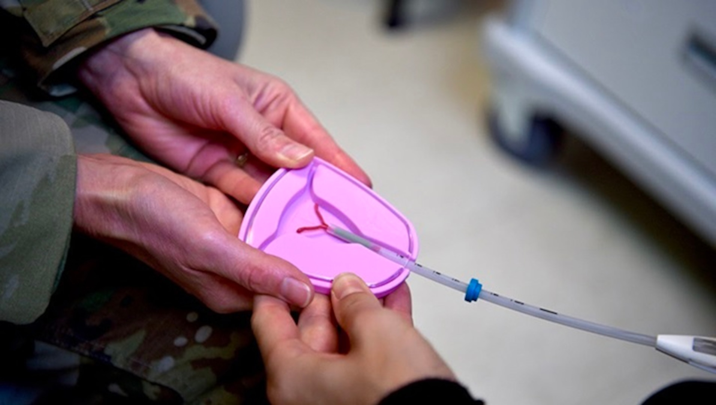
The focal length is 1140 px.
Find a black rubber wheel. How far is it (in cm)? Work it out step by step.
Location: (532, 140)
Opposite edges: (490, 132), (560, 145)
Apparent size = sqrt((560 - 490)^2 + (145 - 132)^2) = 71 px
Physical size ≈ 6.9 cm
Distance = focal length * physical size / apparent size = 1140 * 6.9 / 71 = 110.8 cm
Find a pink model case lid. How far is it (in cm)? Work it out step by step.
Location: (336, 209)
Opposite edges: (254, 199), (414, 258)
Apparent size = sqrt((414 - 254)^2 + (258 - 199)^2) = 171 px
Physical size ≈ 9.7 cm
Distance = focal length * physical size / apparent size = 1140 * 9.7 / 171 = 64.7 cm
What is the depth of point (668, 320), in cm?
97.2
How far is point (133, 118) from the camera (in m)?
0.678
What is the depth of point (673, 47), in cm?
88.0
